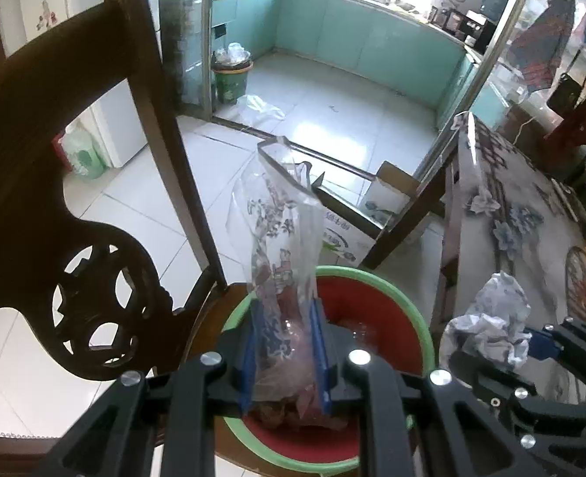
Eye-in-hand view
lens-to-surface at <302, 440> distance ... 28.4 cm.
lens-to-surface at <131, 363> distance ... 26.2 cm.
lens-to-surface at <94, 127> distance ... 93.0 cm.
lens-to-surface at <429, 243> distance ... 120.1 cm.
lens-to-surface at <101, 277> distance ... 21.0 cm.
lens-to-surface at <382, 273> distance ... 106.7 cm.
